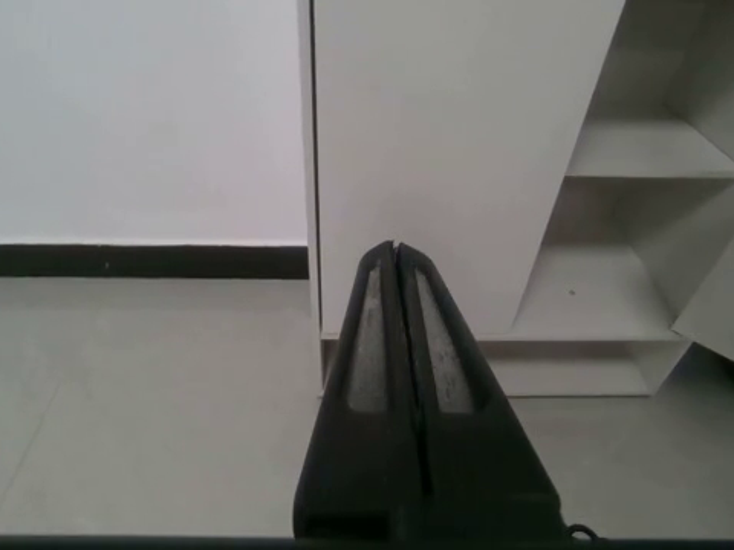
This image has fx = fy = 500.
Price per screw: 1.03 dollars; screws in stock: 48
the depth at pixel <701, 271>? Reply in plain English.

Looking through the camera, pixel <701, 271> is about 550 millimeters away.

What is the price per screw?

Each screw costs 1.03 dollars.

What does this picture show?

A black gripper points toward a pale cabinet with one door closed and another open, standing on a light floor beside a white wall.

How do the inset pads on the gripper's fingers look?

Grey and speckled

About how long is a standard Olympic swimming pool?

50 metres

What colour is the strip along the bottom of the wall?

Black

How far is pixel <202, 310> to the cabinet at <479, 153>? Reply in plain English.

A string stretched from pixel <202, 310> to the cabinet at <479, 153> would measure 475 millimeters.

